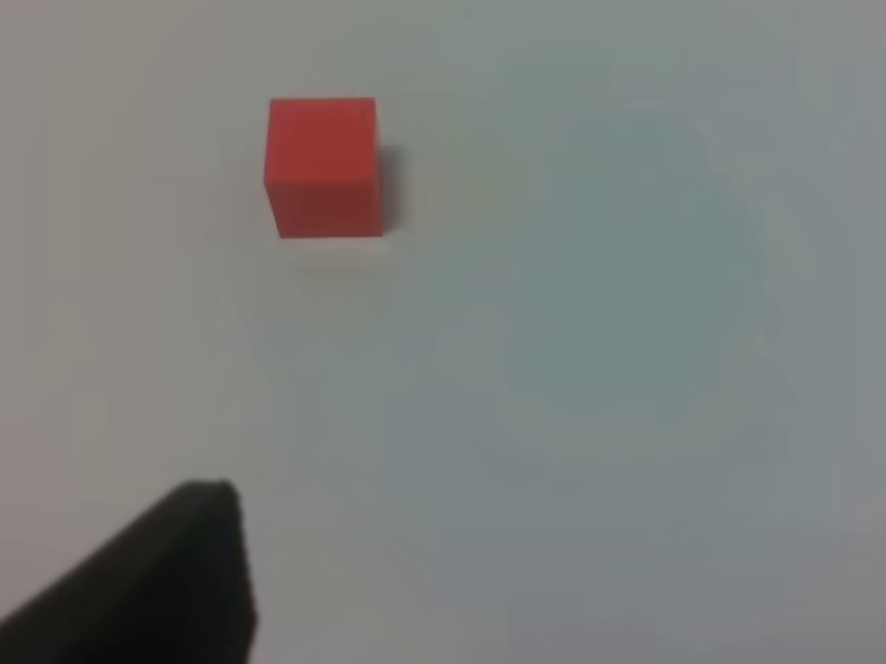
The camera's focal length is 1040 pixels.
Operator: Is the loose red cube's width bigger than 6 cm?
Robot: No
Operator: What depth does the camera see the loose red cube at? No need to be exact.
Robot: Around 39 cm
